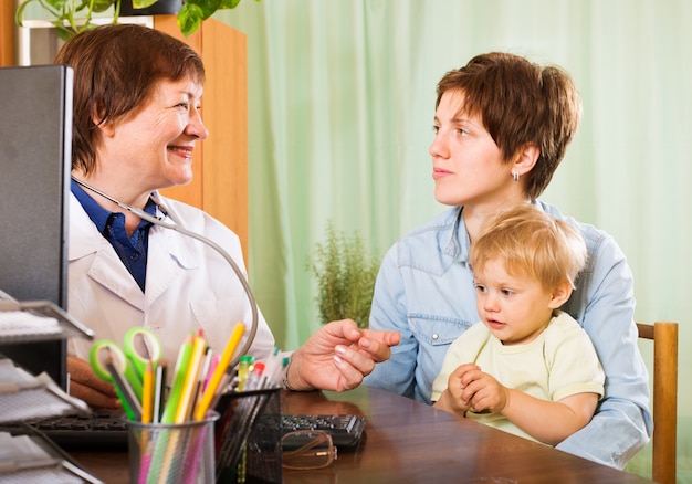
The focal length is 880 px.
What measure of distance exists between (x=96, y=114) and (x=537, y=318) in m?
0.92

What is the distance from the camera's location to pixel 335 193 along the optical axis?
12.4 ft

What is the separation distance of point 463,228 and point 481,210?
51 mm

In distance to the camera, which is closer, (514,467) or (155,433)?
(155,433)

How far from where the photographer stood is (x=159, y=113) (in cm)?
172

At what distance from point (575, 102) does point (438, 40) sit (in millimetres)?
1901

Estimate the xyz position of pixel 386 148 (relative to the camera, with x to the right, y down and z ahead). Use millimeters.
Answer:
(171, -395, 3715)

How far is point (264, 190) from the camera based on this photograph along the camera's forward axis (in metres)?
3.77

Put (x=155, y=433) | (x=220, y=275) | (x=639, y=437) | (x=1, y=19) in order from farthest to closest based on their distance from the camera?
(x=1, y=19) → (x=220, y=275) → (x=639, y=437) → (x=155, y=433)

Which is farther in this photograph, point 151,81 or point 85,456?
point 151,81

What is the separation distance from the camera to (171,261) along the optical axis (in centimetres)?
169

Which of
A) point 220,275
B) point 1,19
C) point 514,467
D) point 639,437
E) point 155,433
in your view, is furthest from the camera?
point 1,19

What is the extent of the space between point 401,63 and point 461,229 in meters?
1.98

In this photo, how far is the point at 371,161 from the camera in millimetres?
3752

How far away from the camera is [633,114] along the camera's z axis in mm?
3488

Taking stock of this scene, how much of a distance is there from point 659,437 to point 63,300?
112cm

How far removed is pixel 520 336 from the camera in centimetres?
158

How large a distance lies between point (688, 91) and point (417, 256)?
2.12 metres

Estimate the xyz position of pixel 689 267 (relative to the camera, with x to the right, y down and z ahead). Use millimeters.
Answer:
(1359, 103, 3480)

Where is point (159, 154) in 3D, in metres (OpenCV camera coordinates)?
(-0.36, -0.17, 1.71)

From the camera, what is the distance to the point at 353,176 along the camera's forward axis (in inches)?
148

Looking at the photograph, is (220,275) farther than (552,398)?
Yes

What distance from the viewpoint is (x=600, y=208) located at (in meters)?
3.54
